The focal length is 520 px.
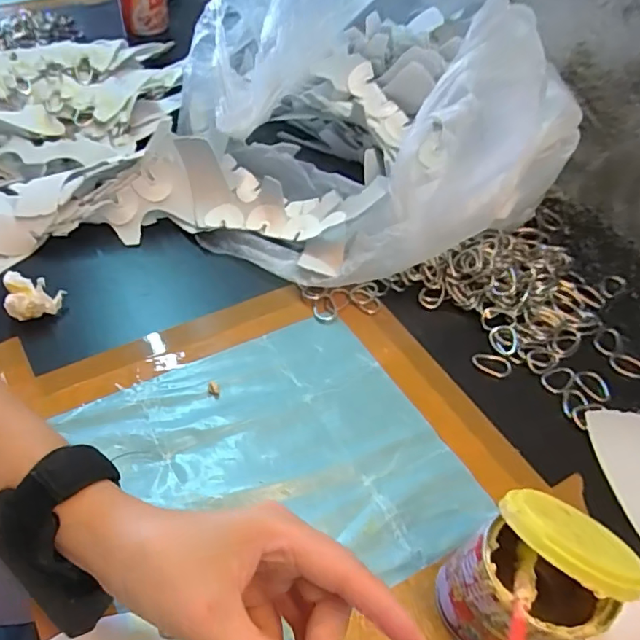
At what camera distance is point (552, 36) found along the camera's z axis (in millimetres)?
593

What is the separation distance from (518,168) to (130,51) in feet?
1.395

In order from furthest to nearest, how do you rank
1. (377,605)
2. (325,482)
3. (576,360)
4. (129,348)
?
1. (576,360)
2. (129,348)
3. (325,482)
4. (377,605)

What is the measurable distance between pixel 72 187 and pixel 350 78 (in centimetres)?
29.4

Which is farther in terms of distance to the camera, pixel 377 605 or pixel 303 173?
pixel 303 173

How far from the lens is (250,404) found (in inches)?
14.81

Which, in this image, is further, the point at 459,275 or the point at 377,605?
the point at 459,275

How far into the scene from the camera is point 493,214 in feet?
1.575

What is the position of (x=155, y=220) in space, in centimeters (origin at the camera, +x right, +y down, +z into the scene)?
(-16.1, -9.0, 50.1)

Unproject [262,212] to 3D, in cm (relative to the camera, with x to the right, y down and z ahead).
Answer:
(-5.8, -9.1, 49.3)

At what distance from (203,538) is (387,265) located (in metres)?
0.296

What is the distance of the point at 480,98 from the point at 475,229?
96mm

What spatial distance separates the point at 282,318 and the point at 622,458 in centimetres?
26.3

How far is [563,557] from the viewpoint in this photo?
0.755 feet

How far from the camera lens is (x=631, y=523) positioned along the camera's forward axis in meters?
0.356

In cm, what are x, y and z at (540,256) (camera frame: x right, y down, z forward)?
(18.5, -4.6, 51.6)

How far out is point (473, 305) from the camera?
1.551ft

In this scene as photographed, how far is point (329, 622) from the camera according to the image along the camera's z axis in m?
0.201

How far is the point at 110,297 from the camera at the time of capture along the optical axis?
0.436 m

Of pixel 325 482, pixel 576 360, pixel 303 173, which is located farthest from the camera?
pixel 303 173

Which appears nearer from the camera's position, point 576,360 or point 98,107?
point 576,360

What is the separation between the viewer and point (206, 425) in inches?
14.14

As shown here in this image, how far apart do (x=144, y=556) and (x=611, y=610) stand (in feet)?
0.705
